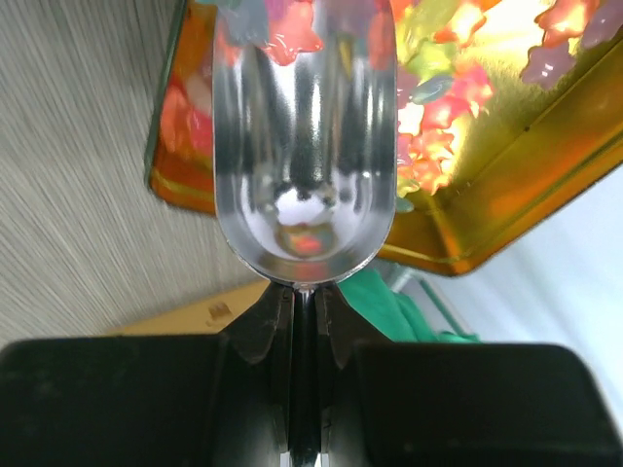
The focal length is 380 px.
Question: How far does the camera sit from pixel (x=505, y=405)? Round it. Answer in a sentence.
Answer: In this image, the depth of pixel (x=505, y=405) is roughly 3 centimeters.

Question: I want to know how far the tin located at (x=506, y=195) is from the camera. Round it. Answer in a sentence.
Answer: The camera is separated from the tin located at (x=506, y=195) by 20 centimeters.

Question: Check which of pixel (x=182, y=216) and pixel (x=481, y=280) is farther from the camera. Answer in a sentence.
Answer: From the camera's viewpoint, the farther of pixel (x=182, y=216) and pixel (x=481, y=280) is pixel (x=481, y=280).

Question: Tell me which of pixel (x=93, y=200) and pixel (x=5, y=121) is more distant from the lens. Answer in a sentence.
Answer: Measured from the camera, the farther of pixel (x=93, y=200) and pixel (x=5, y=121) is pixel (x=93, y=200).

